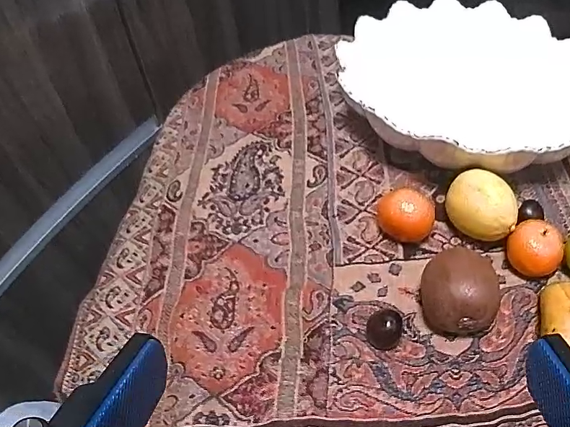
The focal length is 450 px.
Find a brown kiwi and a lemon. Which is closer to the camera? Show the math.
Brown kiwi: at (458, 291), depth: about 28.6 cm
Lemon: at (482, 205), depth: about 33.2 cm
Comparison: 28.6 < 33.2
Answer: brown kiwi
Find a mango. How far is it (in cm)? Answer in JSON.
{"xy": [568, 312], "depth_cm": 27.9}
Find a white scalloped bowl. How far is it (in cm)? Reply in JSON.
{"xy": [568, 81], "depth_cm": 44.3}
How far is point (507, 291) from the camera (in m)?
0.330
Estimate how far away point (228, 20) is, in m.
0.620
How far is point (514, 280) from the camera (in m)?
0.337
